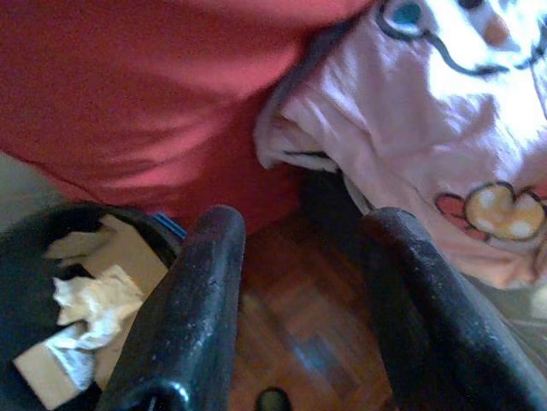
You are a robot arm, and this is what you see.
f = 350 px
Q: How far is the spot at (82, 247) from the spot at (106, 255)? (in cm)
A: ~3.7 cm
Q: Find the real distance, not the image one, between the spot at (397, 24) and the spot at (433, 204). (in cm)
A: ~18.3 cm
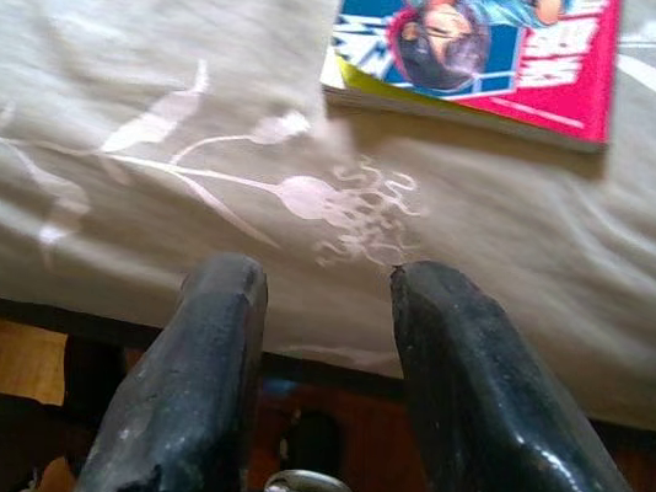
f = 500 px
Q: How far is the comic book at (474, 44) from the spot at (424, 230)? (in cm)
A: ~10.2 cm
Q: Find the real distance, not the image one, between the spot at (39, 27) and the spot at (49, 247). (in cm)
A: ~12.1 cm
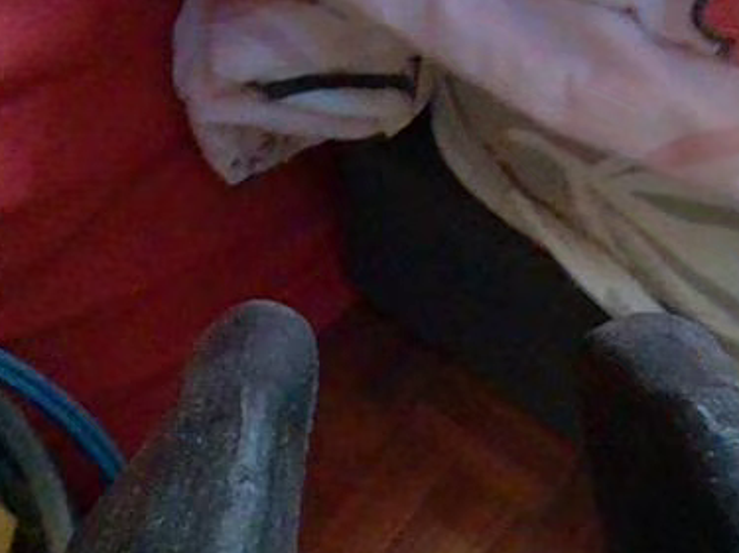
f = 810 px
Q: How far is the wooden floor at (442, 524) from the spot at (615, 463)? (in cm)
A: ~51.1 cm
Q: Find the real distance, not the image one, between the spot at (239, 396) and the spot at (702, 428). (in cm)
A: ~4.2 cm
